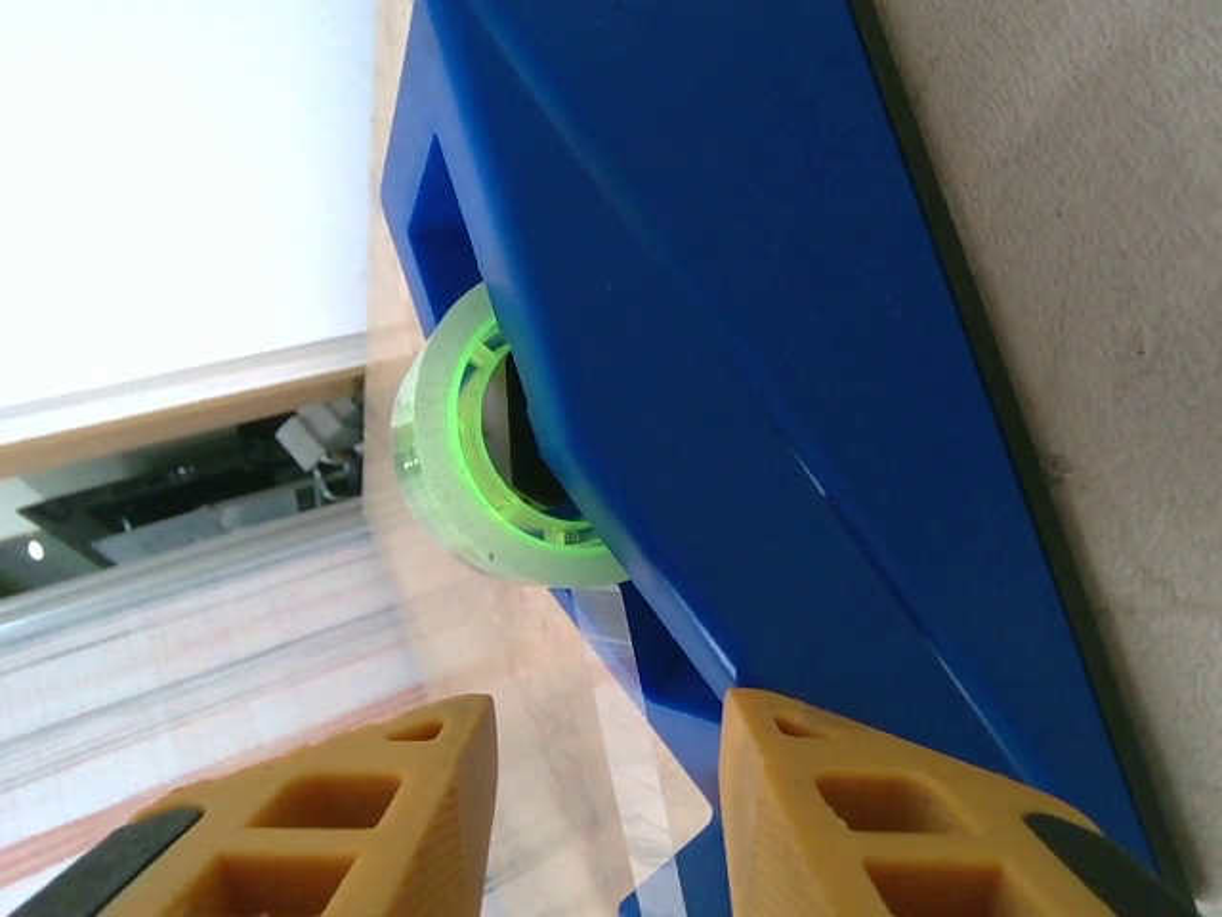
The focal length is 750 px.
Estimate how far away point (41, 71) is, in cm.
37.0
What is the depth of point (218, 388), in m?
0.715
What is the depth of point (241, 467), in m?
3.597
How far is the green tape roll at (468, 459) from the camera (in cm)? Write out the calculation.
Actual span: about 3.4 cm
Opposite edges: (423, 347), (541, 585)
Span in pixels = sqrt((541 - 423)^2 + (585 - 347)^2) = 266 px
Distance = focal length * actual span / span in pixels = 750 * 3.4 / 266 = 9.6 cm
